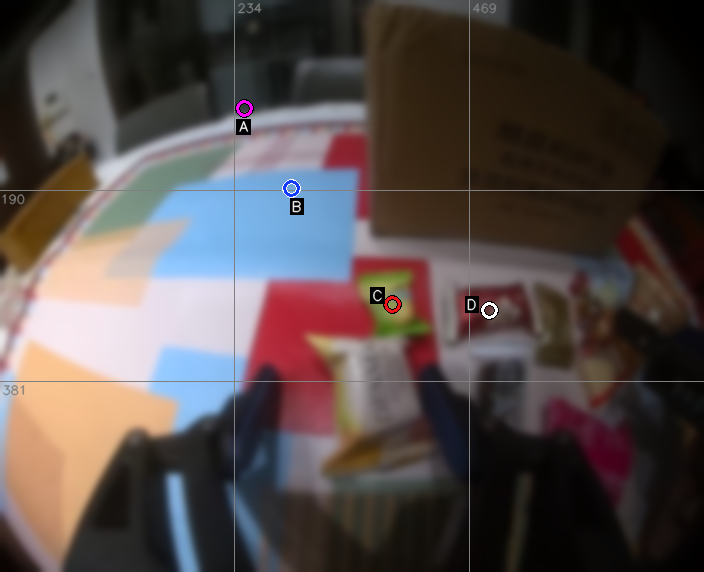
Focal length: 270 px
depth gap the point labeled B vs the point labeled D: 0.10 metres
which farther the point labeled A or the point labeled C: the point labeled A
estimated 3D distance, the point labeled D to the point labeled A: 1.57 metres
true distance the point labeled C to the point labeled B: 0.16 metres
